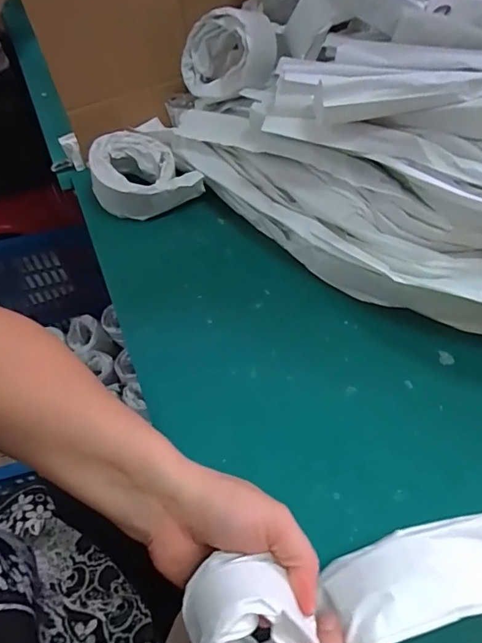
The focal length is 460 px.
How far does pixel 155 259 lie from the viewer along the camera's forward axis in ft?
1.70

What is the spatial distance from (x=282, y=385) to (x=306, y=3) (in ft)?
1.29

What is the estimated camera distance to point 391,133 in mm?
413

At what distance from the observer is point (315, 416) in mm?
414

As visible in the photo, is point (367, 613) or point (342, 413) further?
point (342, 413)

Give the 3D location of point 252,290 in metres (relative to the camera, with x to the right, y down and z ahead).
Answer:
(0.012, -0.032, 0.481)

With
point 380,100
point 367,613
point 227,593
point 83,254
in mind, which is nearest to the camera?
point 227,593

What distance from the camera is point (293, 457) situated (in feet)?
1.31

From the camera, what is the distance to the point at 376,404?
41.7 cm

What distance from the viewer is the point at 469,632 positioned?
0.33 m

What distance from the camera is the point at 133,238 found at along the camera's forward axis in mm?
537

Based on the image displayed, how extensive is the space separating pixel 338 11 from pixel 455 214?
0.23 metres

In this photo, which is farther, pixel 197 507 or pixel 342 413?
pixel 342 413

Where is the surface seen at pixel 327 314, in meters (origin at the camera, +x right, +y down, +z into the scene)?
(0.088, -0.007, 0.469)

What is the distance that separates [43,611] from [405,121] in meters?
0.47

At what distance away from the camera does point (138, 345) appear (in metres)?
0.45

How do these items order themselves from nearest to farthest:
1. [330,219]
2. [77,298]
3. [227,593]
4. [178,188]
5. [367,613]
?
[227,593] < [367,613] < [330,219] < [178,188] < [77,298]

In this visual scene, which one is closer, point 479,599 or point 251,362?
point 479,599

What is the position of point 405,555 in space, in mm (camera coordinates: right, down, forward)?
(103, 146, 294)

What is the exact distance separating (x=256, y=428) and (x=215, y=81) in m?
0.39

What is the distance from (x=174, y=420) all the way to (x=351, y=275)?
22.1 centimetres

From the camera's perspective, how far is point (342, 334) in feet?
1.50

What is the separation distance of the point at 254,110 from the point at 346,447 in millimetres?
340
